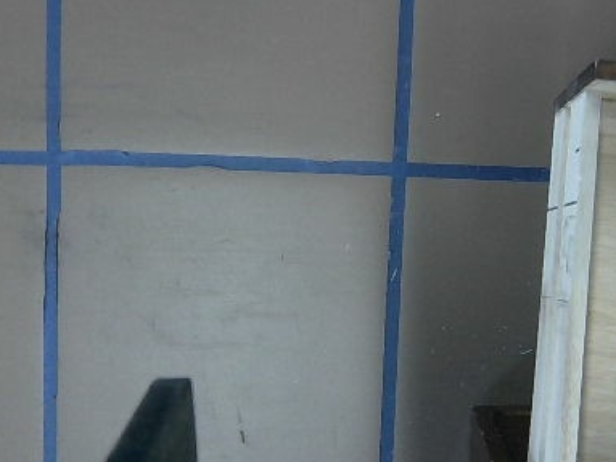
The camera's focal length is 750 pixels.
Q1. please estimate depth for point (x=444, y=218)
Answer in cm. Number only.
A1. 51.4

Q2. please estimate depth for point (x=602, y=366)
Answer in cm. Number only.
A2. 39.7

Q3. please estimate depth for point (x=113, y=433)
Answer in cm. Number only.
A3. 55.1

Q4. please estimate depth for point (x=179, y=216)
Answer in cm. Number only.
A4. 53.0

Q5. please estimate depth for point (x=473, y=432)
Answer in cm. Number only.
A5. 51.7

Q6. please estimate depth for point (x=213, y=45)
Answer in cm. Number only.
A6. 51.5

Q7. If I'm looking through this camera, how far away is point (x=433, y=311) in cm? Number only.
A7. 52.1

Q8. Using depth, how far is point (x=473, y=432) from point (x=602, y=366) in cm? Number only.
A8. 14.4

